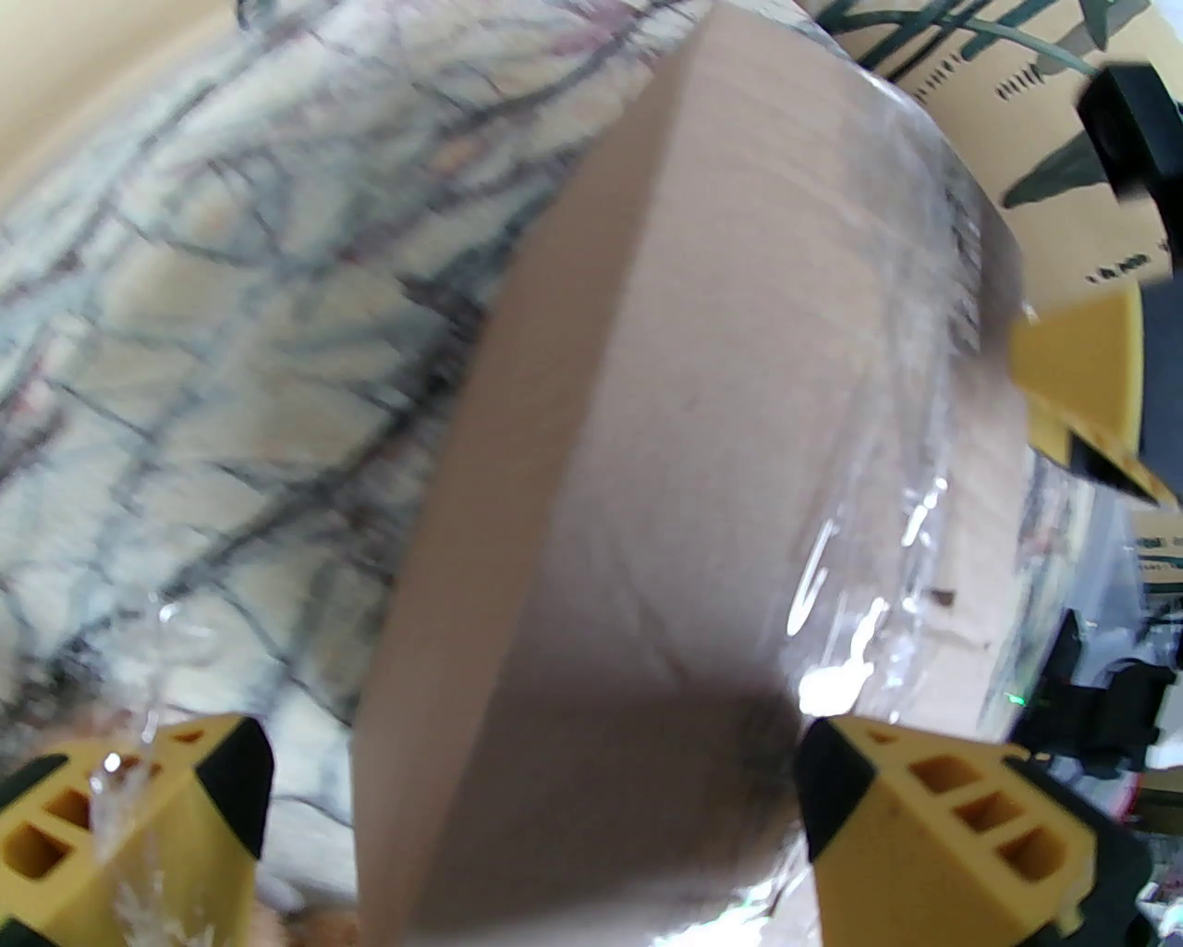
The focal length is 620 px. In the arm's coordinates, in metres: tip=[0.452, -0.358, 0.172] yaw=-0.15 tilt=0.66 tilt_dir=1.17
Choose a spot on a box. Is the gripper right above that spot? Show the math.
Box: at (577, 731)
Spot straight below the gripper: (504, 739)
Error right in the picture ≈ 0.008 m
Error up in the picture ≈ 0.004 m
Picture right, in the arm's axes = (cos(yaw), sin(yaw)) = (cos(-0.15), sin(-0.15)) = (0.989, -0.149)
Picture up, in the arm's axes = (-sin(yaw), cos(yaw)) = (0.149, 0.989)
Move = error right × picture right + error up × picture up = 0.008 × (0.989, -0.149) + 0.004 × (0.149, 0.989) = (0.009, 0.003) m
New position = tip + move = (0.452, -0.358) + (0.009, 0.003) = (0.461, -0.355) m
Length of the move = √(0.009² + 0.003²) = 0.009 m
Lined up (within 0.02 m)? 0.009 < 0.02, so yes
